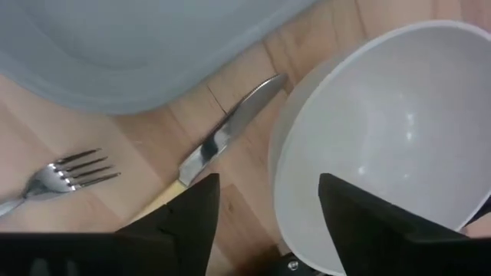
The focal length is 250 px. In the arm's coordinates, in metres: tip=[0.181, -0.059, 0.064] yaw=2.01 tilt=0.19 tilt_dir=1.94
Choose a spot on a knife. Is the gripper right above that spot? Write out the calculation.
Knife: pixel (222, 138)
Where the gripper would land: (266, 174)
Gap right in the image ~ -0.014 m
Gap up in the image ~ -0.008 m (as if seen from straight overhead; perspective puts the point's pixel above the landing spot)
Image right, in the arm's axes = (cos(yaw), sin(yaw)) = (cos(2.01), sin(2.01)) = (-0.425, 0.905)
Image up, in the arm's axes = (-sin(yaw), cos(yaw)) = (-0.905, -0.425)
Move = gap right * image right + gap up * image up = -0.014 * (-0.425, 0.905) + (-0.008) * (-0.905, -0.425) = (0.013, -0.009) m
Goal = tip + move = (0.181, -0.059) + (0.013, -0.009) = (0.194, -0.068) m
Length of the move = sqrt(0.013**2 + (-0.009)**2) = 0.016 m
Lined up (within 0.02 m)? 0.016 < 0.02, so yes
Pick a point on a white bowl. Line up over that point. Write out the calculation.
White bowl: pixel (383, 138)
Where the gripper would land: (266, 174)
Gap right in the image ~ 0.110 m
Gap up in the image ~ -0.012 m (as if seen from straight overhead; perspective puts the point's pixel above the landing spot)
Image right, in the arm's axes = (cos(yaw), sin(yaw)) = (cos(2.01), sin(2.01)) = (-0.425, 0.905)
Image up, in the arm's axes = (-sin(yaw), cos(yaw)) = (-0.905, -0.425)
Move = gap right * image right + gap up * image up = 0.110 * (-0.425, 0.905) + (-0.012) * (-0.905, -0.425) = (-0.036, 0.105) m
Goal = tip + move = (0.181, -0.059) + (-0.036, 0.105) = (0.145, 0.046) m
Length of the move = sqrt((-0.036)**2 + 0.105**2) = 0.111 m
Lined up before the move (within 0.02 m)? 0.111 >= 0.02, so no
